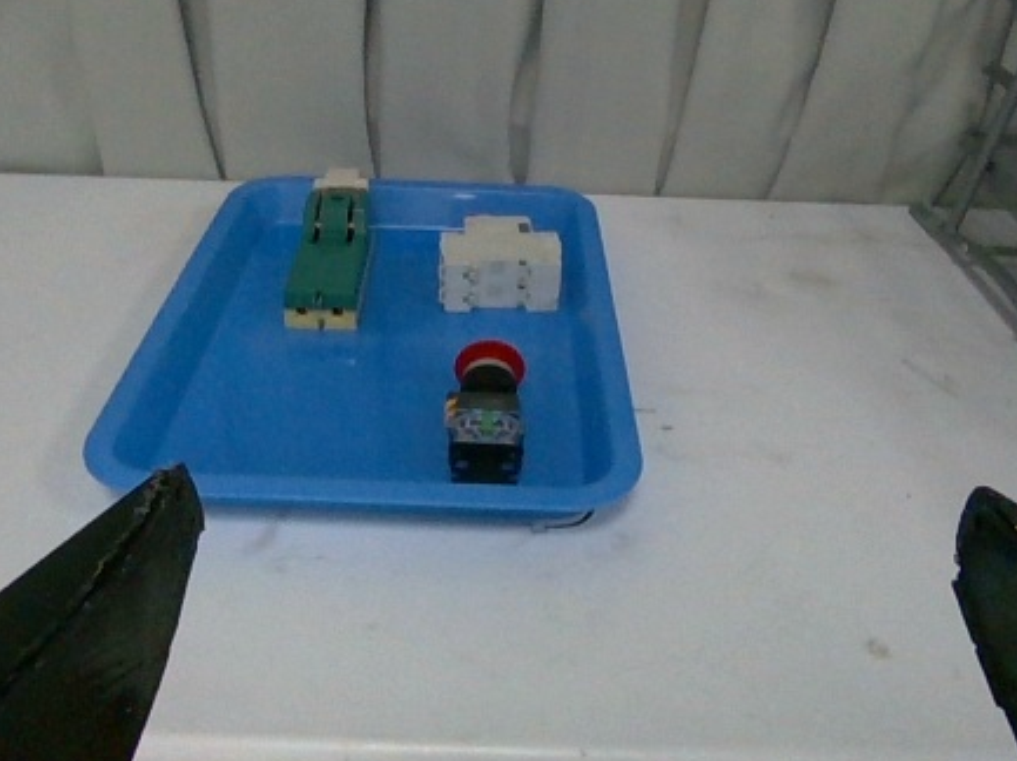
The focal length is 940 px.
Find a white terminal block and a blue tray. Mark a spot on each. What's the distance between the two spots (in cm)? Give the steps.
White terminal block: pixel (496, 261), depth ≈ 58.1 cm
Blue tray: pixel (283, 419), depth ≈ 50.5 cm
Difference in the image plane ≈ 14.5 cm
Depth difference = 58.1 − 50.5 = 7.6 cm
Distance = √(difference in the image plane² + depth difference²) = √(14.5² + 7.6²) = 16.4 cm
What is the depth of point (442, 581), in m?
0.416
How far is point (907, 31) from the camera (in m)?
0.650
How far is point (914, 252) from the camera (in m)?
0.687
